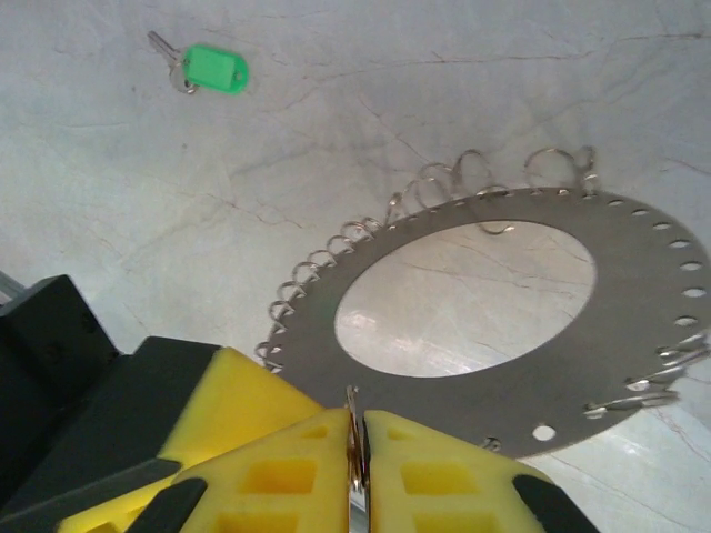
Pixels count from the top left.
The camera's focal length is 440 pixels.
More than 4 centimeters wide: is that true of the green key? no
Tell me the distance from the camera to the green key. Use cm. roughly 25.8 centimeters
